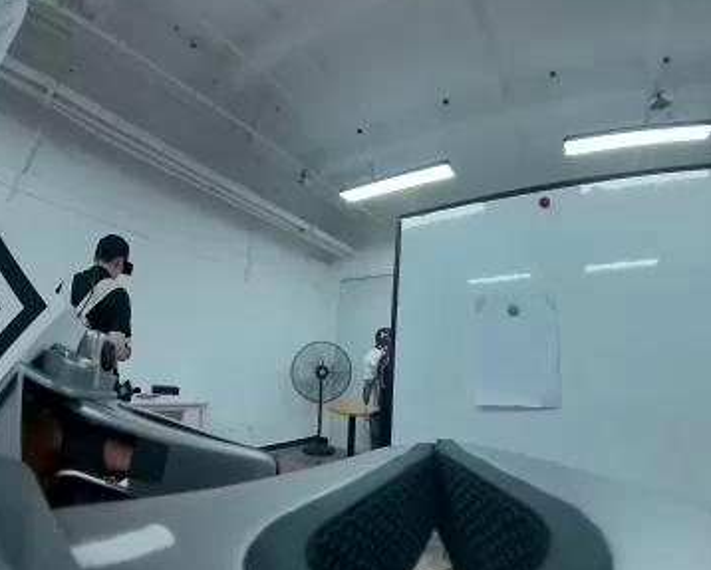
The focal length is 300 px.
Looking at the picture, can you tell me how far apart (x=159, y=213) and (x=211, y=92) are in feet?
4.20

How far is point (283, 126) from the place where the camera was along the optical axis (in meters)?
3.29

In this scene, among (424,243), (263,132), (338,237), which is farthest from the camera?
(338,237)

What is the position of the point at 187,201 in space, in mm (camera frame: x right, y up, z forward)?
(-1794, 861, 3087)

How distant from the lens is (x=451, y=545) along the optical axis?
0.269 ft

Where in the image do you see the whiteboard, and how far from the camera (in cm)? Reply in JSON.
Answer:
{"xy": [674, 342], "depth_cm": 40.1}

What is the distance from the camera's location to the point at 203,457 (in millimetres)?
166

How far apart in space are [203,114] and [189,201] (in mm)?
891

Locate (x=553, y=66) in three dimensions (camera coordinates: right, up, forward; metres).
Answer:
(1.599, 1.965, 1.898)

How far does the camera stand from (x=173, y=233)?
2968 millimetres

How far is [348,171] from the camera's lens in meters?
3.95

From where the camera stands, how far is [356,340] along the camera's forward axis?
12.823 ft

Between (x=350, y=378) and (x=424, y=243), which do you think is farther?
(x=350, y=378)

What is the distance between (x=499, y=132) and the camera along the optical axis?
2772 mm

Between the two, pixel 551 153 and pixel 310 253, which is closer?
pixel 551 153

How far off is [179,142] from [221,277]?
4.645 feet

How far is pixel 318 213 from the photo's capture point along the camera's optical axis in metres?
4.03

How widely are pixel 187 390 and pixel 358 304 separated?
2.22 metres
